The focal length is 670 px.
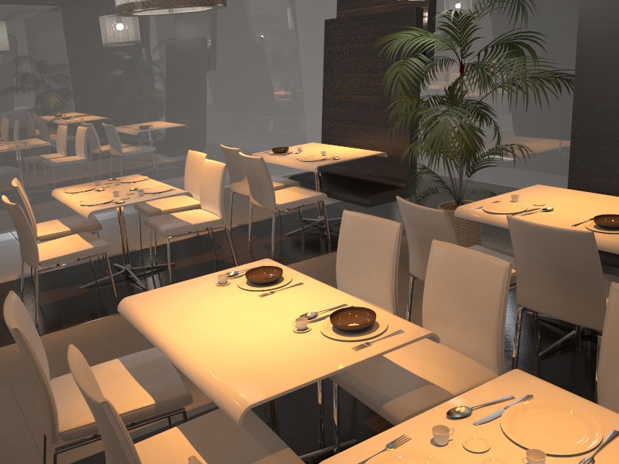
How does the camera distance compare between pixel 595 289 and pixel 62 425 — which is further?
pixel 595 289

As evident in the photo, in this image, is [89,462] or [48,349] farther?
[48,349]

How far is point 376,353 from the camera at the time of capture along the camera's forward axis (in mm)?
2236

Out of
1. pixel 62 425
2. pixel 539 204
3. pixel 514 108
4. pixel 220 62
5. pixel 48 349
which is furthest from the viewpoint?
pixel 220 62

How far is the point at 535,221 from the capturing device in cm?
351

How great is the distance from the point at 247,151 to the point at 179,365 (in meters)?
6.23

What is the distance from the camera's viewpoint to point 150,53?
24.5ft

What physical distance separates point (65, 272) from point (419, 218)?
11.4 ft

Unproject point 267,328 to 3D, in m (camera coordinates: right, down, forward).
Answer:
(-0.16, 0.35, 2.49)

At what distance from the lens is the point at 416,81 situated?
5.44m

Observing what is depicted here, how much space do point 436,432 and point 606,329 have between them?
2.79 ft

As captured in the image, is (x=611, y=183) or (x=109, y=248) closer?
(x=611, y=183)

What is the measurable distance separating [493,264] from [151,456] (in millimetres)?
1397

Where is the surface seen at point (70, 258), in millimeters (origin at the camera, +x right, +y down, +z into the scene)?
(-1646, 183, 4606)

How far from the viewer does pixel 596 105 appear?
440cm

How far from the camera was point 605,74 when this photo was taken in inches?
170

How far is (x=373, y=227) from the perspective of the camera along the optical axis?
10.8ft

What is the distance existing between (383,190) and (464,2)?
253 centimetres

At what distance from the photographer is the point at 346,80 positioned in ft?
21.6

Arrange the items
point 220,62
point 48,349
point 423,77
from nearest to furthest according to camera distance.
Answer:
point 48,349
point 423,77
point 220,62

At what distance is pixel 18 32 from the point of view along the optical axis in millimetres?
6657

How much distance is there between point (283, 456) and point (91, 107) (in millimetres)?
5921

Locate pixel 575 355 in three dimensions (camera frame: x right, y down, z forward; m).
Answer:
(1.40, 0.64, 3.64)
